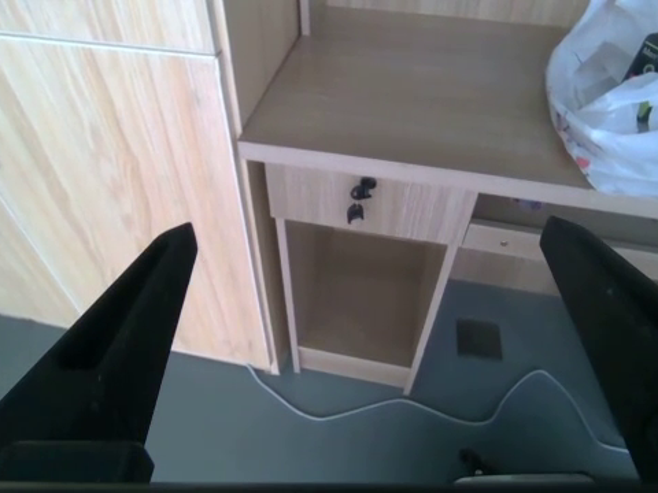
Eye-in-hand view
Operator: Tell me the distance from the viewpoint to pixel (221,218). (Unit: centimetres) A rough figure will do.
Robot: Estimated at 66cm.
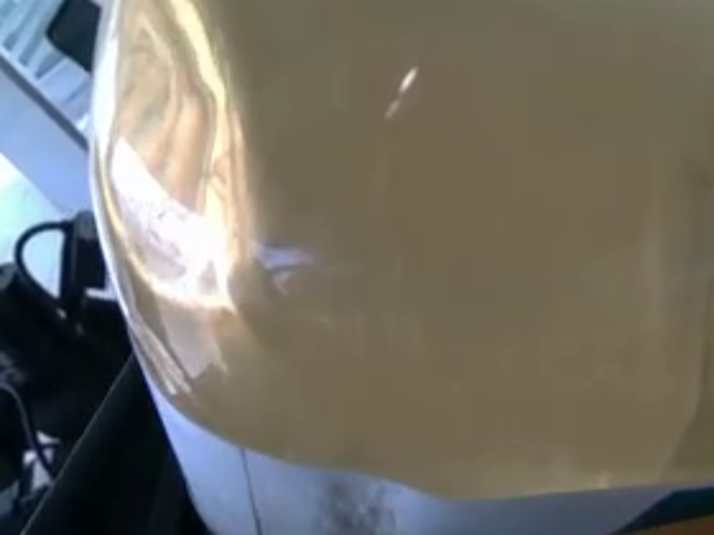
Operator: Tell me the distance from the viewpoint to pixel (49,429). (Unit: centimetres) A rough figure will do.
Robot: Estimated at 49cm.
